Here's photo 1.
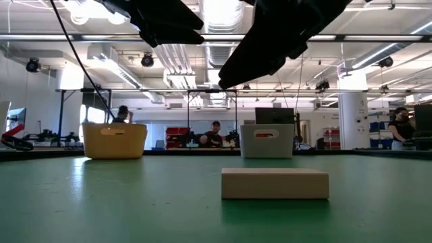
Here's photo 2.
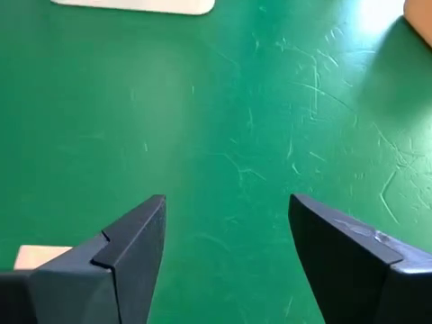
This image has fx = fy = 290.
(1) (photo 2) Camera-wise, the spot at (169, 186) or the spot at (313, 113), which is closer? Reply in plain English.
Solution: It's the spot at (169, 186).
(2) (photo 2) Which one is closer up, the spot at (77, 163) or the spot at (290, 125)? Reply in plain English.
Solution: Should be the spot at (77, 163).
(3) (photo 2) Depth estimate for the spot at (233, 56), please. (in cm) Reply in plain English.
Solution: I'd estimate 28.1 centimeters.
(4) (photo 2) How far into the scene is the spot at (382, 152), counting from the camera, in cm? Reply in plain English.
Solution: Approximately 25.0 centimeters.
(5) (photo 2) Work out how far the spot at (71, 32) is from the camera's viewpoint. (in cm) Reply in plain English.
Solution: I'd estimate 26.9 centimeters.
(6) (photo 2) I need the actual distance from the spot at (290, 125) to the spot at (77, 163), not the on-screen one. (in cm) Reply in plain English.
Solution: That's roughly 17.3 centimeters.
